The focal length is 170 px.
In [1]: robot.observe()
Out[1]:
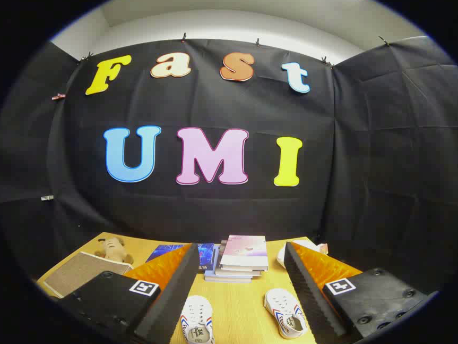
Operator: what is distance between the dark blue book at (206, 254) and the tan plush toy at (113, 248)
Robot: around 395 millimeters
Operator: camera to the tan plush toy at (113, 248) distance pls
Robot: around 526 millimeters
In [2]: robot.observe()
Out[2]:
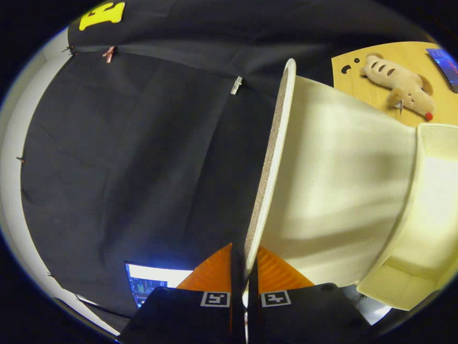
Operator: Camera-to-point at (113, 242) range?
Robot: around 683 millimeters
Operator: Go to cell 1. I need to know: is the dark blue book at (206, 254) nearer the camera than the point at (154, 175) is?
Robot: yes
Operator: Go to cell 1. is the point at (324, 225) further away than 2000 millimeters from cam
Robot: no
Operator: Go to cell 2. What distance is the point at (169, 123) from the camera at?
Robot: around 722 millimeters
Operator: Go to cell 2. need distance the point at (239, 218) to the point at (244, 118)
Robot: around 545 millimeters
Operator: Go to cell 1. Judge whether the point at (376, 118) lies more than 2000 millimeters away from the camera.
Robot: no
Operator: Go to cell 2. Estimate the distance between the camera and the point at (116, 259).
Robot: around 685 millimeters
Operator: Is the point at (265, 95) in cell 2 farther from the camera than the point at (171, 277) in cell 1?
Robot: yes
